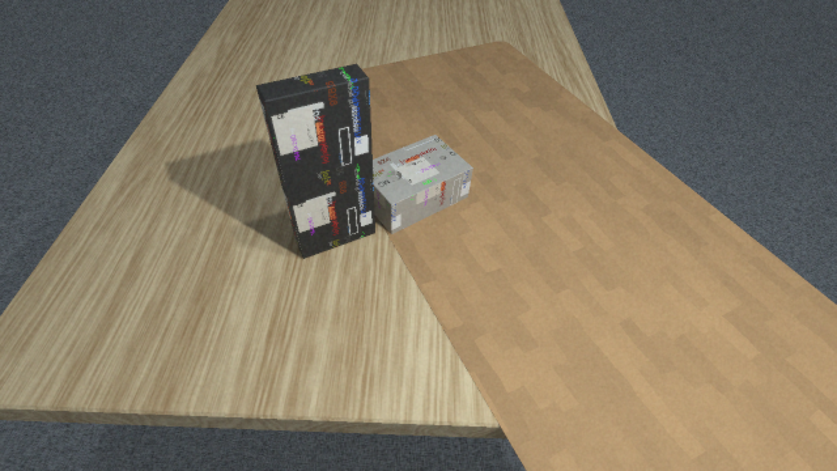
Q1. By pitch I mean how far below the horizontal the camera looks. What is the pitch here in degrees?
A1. 49°.

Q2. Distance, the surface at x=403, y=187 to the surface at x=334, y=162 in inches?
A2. 3.3 inches.

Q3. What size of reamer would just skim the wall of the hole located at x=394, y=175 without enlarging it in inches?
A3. 0.6 inches.

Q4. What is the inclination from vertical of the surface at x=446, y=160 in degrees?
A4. 88°.

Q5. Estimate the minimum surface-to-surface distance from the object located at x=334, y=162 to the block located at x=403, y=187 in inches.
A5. 0.4 inches.

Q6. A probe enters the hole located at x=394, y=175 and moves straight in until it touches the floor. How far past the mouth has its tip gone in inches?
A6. 0.2 inches.

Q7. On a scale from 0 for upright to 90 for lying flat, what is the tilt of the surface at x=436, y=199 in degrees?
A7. 0°.

